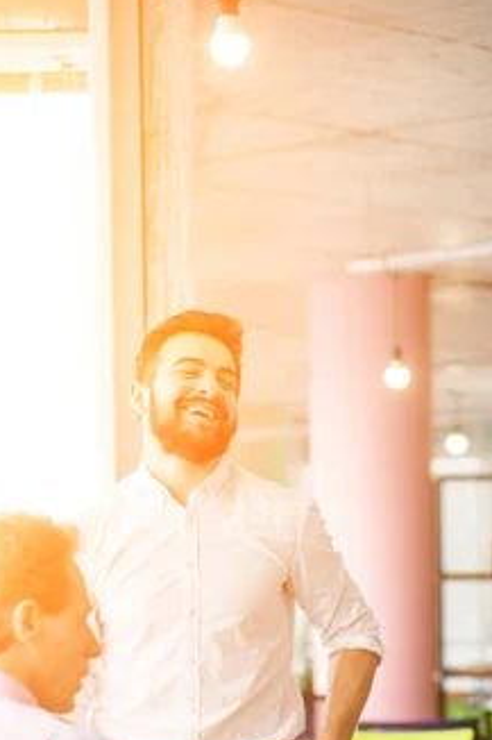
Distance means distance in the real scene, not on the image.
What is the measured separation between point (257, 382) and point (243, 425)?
12.0 ft

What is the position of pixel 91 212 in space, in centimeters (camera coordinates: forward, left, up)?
(491, 46, 47)

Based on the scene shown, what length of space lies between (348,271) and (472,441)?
10283 mm

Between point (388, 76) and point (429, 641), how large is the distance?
492 cm

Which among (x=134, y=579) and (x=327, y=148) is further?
(x=327, y=148)

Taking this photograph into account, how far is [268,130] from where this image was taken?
817 centimetres

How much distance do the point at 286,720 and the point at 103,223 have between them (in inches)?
70.0

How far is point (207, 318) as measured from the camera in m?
3.64

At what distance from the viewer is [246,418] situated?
19158mm

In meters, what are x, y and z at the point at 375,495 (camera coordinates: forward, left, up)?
(11.12, -0.88, -0.85)

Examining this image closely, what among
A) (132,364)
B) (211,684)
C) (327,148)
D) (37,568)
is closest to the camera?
(37,568)

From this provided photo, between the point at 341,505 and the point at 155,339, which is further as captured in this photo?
the point at 341,505

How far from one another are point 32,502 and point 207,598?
1.41m

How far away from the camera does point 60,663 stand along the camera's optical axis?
7.82 ft

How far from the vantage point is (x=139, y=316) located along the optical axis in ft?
15.3

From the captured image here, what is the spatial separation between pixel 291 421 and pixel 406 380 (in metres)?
8.81

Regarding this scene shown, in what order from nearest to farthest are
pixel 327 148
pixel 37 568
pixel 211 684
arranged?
1. pixel 37 568
2. pixel 211 684
3. pixel 327 148

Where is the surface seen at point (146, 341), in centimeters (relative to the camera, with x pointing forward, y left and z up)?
(370, 22, 6)

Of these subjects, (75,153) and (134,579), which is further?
(75,153)

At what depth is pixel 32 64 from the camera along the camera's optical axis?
5007mm

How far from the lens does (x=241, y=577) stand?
3.52 meters

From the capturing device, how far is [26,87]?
5.04 m

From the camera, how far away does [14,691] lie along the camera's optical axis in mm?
2292
